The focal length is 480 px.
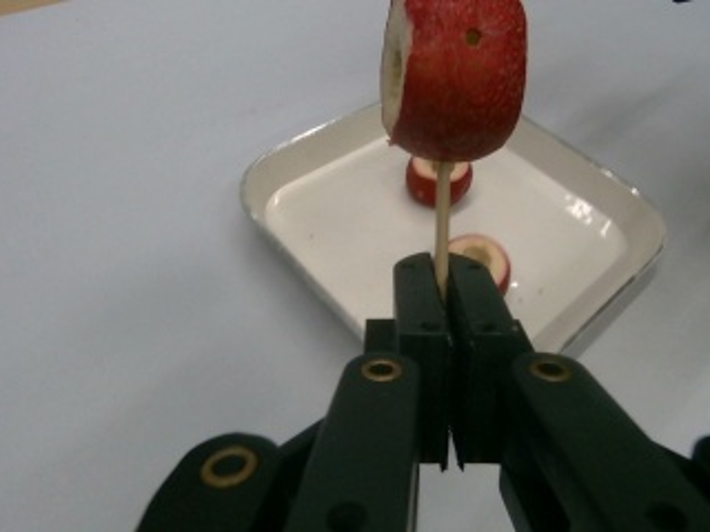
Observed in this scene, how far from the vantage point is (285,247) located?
192 mm

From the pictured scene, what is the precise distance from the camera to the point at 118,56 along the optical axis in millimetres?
301

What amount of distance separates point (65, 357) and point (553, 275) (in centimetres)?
19.5

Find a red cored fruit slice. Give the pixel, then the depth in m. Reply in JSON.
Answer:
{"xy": [460, 72], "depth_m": 0.066}

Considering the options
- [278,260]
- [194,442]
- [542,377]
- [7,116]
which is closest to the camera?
[542,377]

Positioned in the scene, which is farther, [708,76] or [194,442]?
[708,76]

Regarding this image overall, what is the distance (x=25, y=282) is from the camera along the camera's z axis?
20.0cm

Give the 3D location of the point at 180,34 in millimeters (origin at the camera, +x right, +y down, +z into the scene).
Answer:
(-113, -151, 320)

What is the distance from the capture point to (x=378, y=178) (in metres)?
0.24

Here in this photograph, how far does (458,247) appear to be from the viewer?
0.627 feet

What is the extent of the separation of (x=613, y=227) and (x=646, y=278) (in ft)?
0.10

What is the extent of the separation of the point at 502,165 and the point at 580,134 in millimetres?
63

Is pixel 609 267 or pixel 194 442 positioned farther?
pixel 609 267

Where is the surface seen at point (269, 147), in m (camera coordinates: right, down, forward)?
(-0.044, -0.062, 0.254)

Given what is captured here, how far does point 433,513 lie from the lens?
0.15 metres

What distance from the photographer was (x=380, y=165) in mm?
246

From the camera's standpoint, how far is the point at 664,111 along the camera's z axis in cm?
29.0

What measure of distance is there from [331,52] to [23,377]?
24.8 cm

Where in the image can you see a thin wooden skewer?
(440, 227)
